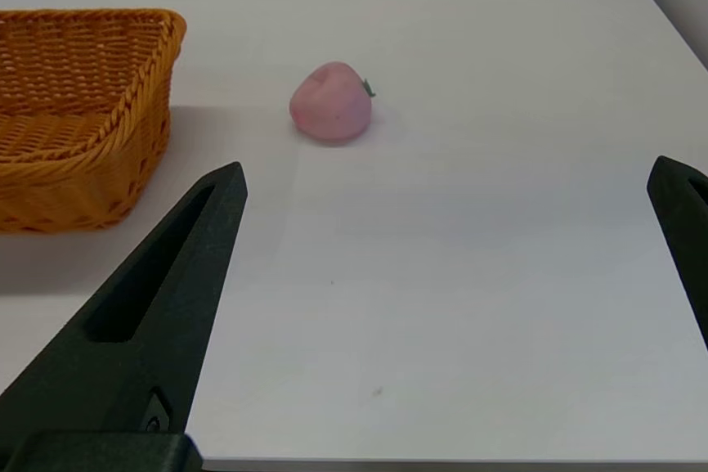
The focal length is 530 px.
**Question:** Hey, quick question: would the pale-pink peach at column 330, row 101 be narrow enough for the gripper if the fingers open to 0.03 m?
**Answer:** nope

**Question:** With the orange-brown woven basket at column 13, row 118 as reference, answer right or left: where is the pale-pink peach at column 330, row 101 in the image?
**Answer:** right

